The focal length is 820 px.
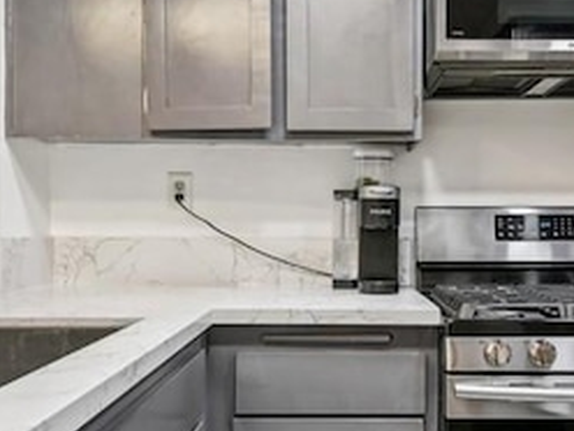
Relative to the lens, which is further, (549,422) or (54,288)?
(54,288)

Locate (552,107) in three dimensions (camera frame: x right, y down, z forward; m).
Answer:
(0.83, -0.34, 2.53)

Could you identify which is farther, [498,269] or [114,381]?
[498,269]

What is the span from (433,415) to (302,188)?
925 mm

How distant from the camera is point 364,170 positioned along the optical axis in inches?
99.5

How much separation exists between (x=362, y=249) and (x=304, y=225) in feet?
1.04

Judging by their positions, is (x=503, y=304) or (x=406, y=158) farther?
(x=406, y=158)

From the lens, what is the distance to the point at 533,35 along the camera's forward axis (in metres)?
2.07

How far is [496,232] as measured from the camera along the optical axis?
7.96 feet

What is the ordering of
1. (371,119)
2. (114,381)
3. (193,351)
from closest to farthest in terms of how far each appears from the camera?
(114,381) < (193,351) < (371,119)

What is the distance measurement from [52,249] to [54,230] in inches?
2.4

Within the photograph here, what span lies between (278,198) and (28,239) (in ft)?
2.46

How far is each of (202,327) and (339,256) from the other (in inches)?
28.4

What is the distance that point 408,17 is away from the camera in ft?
7.41

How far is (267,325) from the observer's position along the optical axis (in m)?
1.95

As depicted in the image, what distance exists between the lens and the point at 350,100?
228 centimetres

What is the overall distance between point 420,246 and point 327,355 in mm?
636

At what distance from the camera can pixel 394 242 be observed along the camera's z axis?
229cm

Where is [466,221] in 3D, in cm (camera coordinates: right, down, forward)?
(54, 2, 244)

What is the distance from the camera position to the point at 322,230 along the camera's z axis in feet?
8.41

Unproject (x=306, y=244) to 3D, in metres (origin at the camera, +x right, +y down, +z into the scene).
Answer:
(0.07, 0.09, 2.56)

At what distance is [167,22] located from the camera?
2.31 metres

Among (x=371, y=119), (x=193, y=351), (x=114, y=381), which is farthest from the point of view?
(x=371, y=119)
